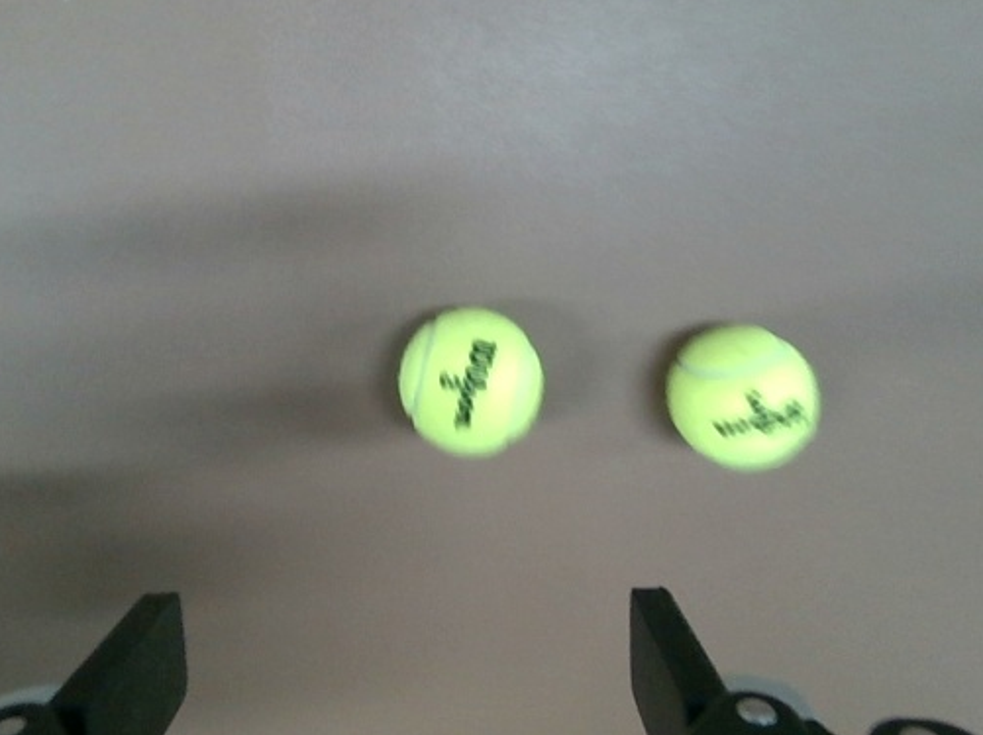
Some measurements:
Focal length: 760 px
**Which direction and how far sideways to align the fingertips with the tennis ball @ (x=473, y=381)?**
2.0 cm right

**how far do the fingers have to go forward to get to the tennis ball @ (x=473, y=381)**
17.5 cm

